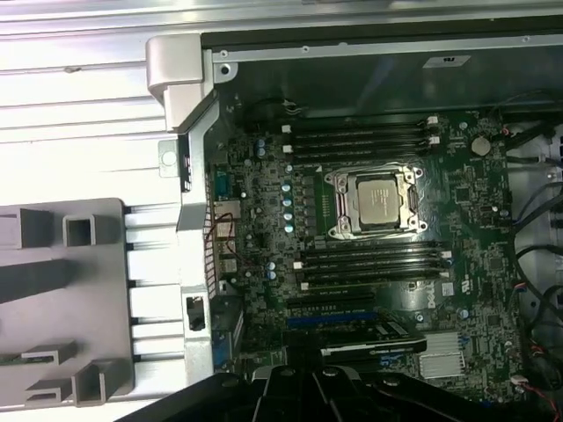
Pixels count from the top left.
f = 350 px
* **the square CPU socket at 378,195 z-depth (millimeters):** 353
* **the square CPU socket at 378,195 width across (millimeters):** 43
